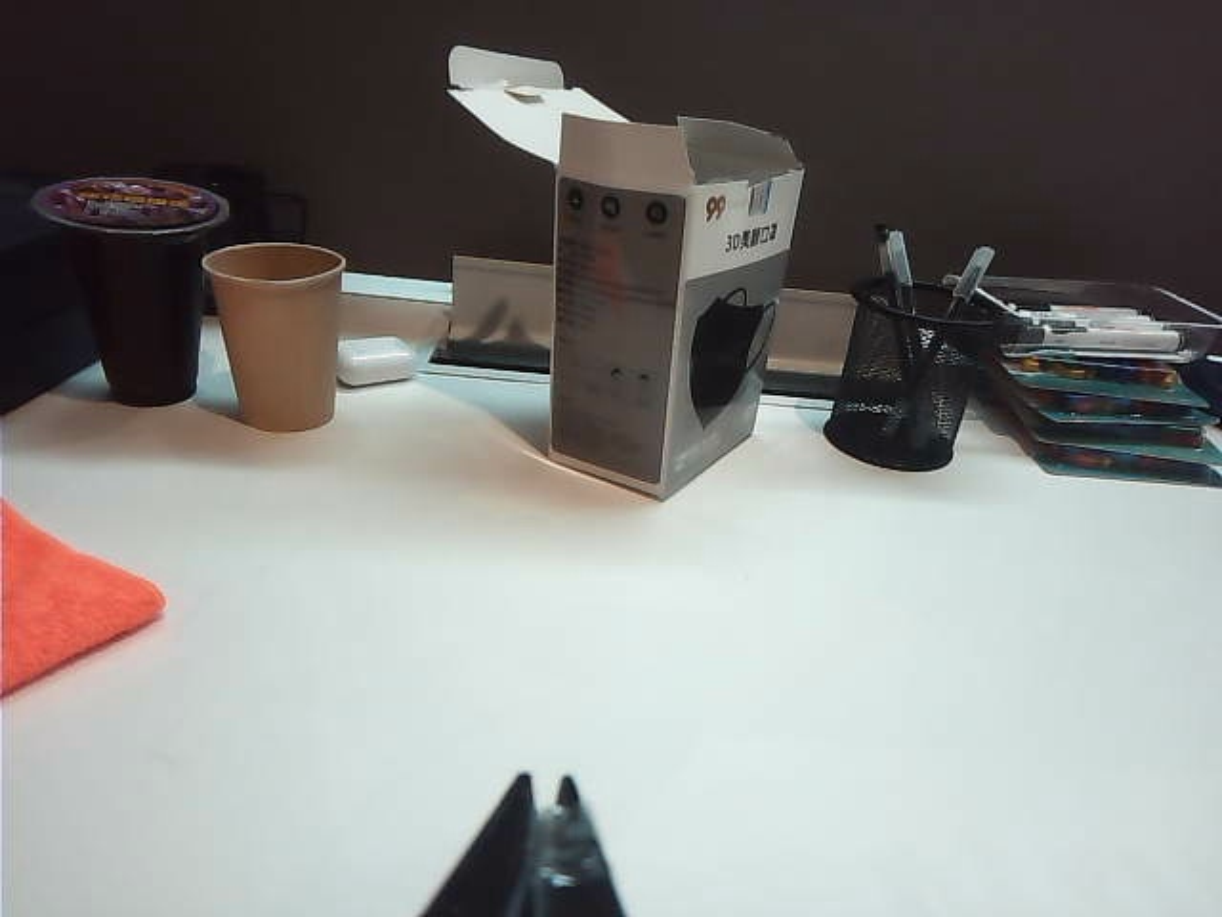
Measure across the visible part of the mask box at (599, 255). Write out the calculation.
True span ≈ 19.3 cm
Endpoints: (558, 461), (626, 120)
Span in the image = √((626 − 558)² + (461 − 120)²) = 348 px
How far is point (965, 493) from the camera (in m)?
0.525
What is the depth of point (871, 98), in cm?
64.6
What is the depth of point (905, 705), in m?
0.352
